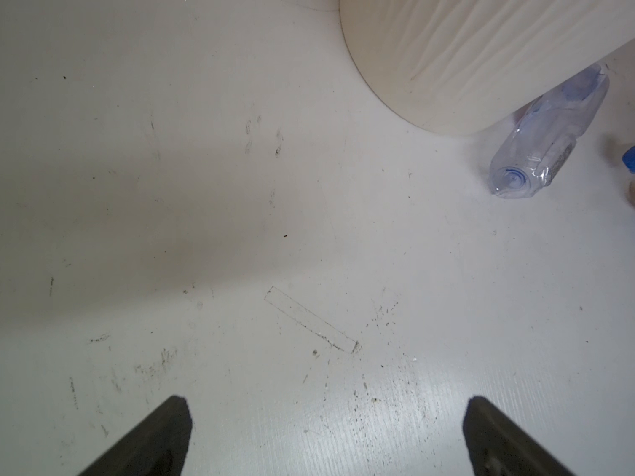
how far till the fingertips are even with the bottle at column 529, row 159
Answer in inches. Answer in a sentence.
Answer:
For the fingertips to be even with the bottle at column 529, row 159, the arm must advance 7.7 in.
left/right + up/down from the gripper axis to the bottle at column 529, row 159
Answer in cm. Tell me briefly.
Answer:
Shift 18.0 cm right and 4.3 cm up.
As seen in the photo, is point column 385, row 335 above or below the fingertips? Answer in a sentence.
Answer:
In the photo, point column 385, row 335 is above the fingertips.
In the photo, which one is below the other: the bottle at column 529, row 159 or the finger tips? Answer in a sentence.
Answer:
The finger tips appear below the bottle at column 529, row 159 in the photo.
